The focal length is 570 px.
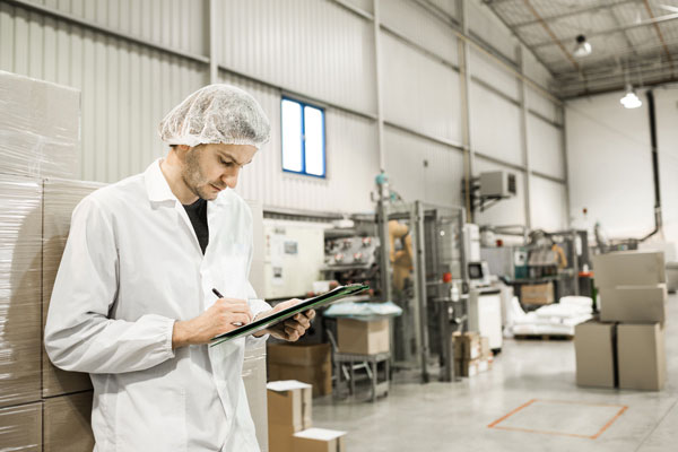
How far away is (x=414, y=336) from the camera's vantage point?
6.41 metres

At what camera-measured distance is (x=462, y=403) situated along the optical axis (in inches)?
196

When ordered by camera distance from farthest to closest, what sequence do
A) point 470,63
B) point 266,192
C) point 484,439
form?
point 470,63, point 266,192, point 484,439

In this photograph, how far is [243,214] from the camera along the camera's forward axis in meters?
1.58

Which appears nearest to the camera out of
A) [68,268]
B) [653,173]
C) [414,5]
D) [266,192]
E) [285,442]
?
[68,268]

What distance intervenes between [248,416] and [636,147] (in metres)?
16.1

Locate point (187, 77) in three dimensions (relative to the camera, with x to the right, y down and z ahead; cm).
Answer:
(-149, -145, 554)

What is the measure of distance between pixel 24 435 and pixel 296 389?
2115 millimetres

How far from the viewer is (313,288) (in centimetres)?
621

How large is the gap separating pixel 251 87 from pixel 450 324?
133 inches

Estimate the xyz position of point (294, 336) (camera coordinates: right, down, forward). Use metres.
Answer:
(-0.12, 0.29, 1.47)

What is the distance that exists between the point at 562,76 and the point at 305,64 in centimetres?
1125

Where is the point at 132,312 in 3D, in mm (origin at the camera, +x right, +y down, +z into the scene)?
(-467, 196, 1281)

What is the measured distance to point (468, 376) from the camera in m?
6.11

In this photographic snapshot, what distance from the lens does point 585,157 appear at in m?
15.9

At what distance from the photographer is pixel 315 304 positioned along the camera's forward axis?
1233 mm

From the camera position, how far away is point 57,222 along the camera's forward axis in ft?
4.53

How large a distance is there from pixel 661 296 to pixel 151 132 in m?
4.79

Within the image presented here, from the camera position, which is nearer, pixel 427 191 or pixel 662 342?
pixel 662 342

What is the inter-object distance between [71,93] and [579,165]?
16.3 meters

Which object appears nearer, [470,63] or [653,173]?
[470,63]

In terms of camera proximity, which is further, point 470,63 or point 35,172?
point 470,63

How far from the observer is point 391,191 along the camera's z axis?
7.47 meters
